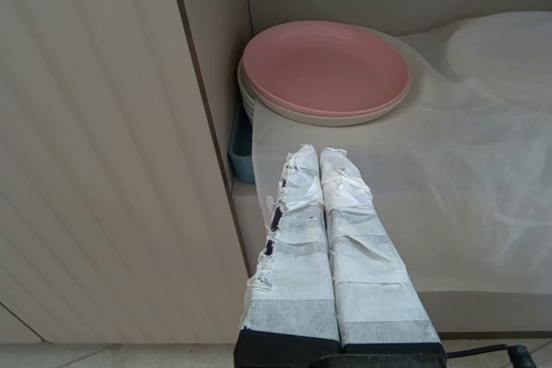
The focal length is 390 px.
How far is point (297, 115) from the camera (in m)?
0.404
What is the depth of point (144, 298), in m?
0.553
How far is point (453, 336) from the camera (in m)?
0.681
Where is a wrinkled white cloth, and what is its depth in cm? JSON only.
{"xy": [514, 163], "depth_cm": 40.6}
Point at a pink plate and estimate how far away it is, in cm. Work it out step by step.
Position in the image: (323, 67)
Edge pixels: (243, 68), (407, 68)
Apparent span = 407 − 243 = 164 px
True span ≈ 19.3 cm
Depth = focal length × true span / apparent span = 390 × 19.3 / 164 = 45.9 cm
